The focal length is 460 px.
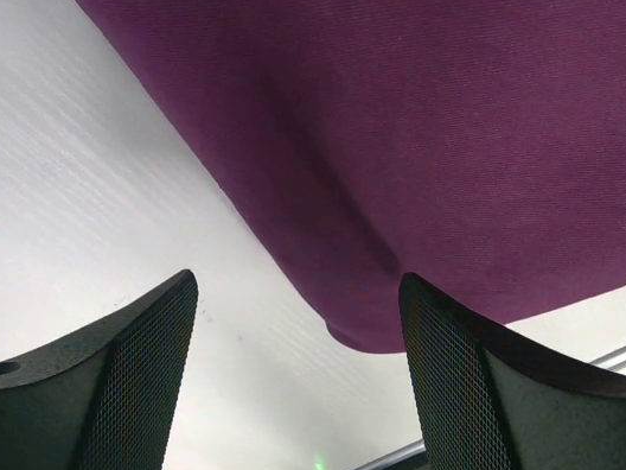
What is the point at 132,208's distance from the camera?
18.9cm

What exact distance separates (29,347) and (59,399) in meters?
0.198

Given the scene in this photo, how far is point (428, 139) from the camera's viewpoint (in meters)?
0.134

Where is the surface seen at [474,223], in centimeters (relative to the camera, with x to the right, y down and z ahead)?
(5.5, -0.4, 15.9)

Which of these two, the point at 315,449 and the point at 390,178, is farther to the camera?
the point at 315,449

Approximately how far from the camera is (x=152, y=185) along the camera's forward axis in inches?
7.25

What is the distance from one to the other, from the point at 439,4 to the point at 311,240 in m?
0.079

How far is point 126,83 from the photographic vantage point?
158 mm

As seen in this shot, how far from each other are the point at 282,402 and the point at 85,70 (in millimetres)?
226

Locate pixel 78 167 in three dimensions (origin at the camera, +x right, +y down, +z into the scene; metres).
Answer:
(-0.090, -0.026, 0.174)

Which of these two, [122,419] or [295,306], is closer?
[122,419]

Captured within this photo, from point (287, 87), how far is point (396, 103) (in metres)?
0.030

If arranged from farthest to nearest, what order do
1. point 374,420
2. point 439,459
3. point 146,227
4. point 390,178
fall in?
point 374,420 → point 146,227 → point 390,178 → point 439,459

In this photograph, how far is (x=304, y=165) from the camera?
135 mm

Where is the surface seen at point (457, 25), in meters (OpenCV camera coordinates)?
(0.037, -0.053, 0.116)

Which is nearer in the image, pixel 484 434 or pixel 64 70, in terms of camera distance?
pixel 484 434

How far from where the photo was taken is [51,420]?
63 millimetres

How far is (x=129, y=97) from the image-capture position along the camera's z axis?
16.1cm

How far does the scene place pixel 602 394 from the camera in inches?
2.11

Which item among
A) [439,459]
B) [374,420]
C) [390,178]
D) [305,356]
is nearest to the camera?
[439,459]

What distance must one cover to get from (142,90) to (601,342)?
33.0 cm

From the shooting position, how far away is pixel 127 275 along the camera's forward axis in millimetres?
211

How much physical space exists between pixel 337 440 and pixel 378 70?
29.5cm
